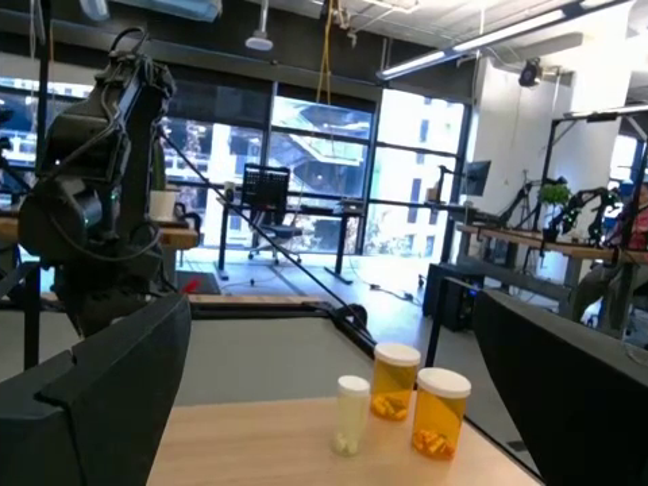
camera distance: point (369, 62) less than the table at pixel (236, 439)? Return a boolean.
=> false
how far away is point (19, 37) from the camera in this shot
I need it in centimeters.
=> 307 cm
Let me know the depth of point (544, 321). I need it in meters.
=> 0.09 m
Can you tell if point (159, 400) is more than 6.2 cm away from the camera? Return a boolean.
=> true
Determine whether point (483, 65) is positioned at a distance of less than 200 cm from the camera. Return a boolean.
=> false
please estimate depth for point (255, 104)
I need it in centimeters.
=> 419 cm
